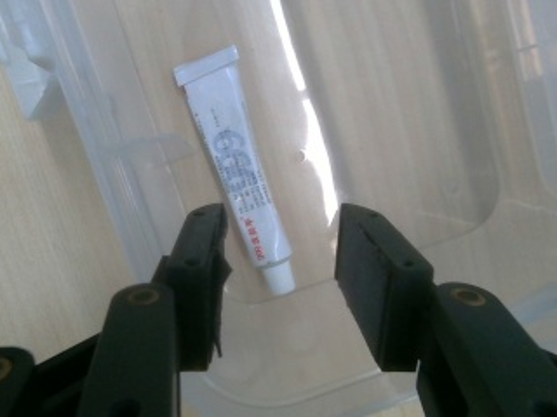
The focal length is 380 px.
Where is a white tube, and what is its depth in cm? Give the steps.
Position in the image: (208, 75)
Opposite edges: (204, 58), (282, 293)
Size in the image = sqrt((282 - 204)^2 + (293 - 58)^2) = 248 px
True size: about 12.4 cm
Distance = focal length * true size / size in the image = 380 * 12.4 / 248 = 19.0 cm
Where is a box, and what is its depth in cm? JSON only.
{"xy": [430, 105], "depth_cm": 21.0}
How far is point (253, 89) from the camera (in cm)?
20.3
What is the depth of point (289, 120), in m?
0.206
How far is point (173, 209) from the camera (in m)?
0.208
